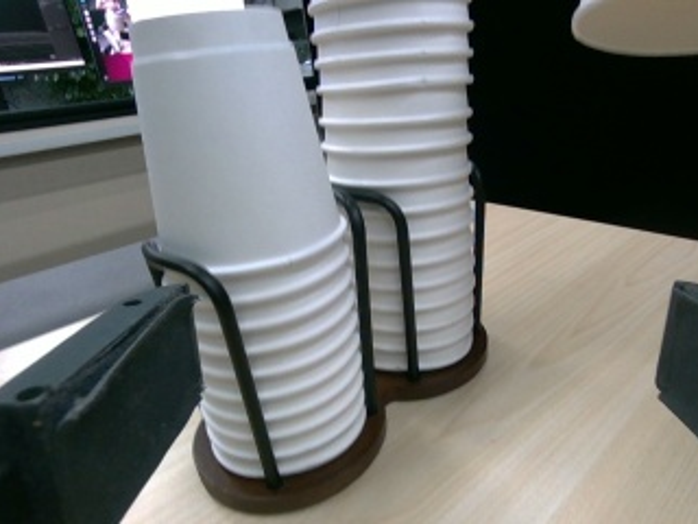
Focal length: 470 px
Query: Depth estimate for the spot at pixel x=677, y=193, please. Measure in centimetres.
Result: 82.9 centimetres
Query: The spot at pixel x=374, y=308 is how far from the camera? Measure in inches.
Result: 10.8 inches
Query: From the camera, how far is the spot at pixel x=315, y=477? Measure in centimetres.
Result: 22.7 centimetres
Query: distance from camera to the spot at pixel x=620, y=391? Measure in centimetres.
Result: 26.9 centimetres
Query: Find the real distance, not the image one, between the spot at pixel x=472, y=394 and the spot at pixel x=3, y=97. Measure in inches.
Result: 77.8 inches
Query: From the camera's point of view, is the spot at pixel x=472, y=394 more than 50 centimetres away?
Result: No
